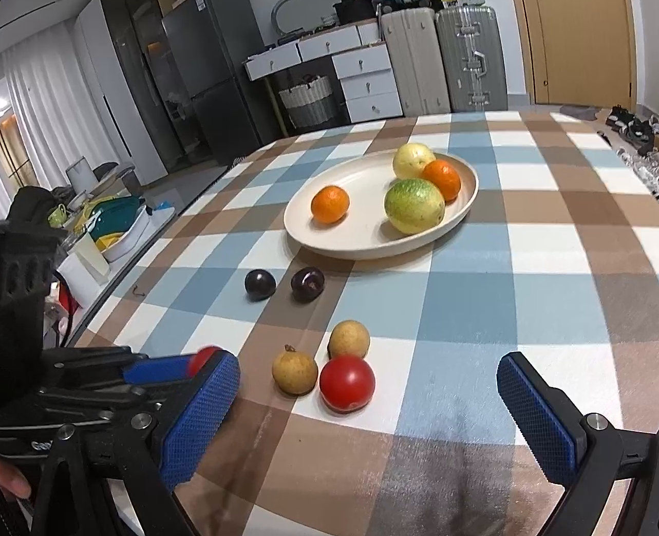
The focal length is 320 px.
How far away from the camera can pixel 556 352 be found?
14.9 cm

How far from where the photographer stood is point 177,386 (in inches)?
5.86

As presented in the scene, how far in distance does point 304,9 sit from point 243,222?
2.25m

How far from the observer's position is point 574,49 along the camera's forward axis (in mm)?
1271

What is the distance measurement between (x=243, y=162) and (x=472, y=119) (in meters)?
0.47

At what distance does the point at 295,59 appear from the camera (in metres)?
1.66

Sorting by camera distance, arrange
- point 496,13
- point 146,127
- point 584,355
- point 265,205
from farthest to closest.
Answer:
point 146,127
point 496,13
point 265,205
point 584,355

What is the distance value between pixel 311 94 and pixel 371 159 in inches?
68.42

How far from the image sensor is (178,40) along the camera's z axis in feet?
5.58

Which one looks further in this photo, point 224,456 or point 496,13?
point 496,13

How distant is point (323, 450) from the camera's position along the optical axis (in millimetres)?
157

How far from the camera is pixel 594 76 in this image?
132.1 centimetres

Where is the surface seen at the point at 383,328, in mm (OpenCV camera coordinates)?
(36, 41, 210)

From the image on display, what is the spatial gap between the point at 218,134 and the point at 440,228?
7.981 feet

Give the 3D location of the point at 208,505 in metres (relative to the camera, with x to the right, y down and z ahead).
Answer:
(-0.080, 0.143, 0.142)

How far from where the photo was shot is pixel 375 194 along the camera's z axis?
0.34 metres

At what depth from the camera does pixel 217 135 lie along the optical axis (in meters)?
2.23

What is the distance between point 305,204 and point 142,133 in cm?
316.4

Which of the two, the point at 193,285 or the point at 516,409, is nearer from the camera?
the point at 516,409

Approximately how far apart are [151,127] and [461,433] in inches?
130.09

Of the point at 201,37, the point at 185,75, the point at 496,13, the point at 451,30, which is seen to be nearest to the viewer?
the point at 451,30

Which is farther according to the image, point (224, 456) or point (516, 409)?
point (224, 456)

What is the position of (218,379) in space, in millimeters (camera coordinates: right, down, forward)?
(-39, 38, 99)
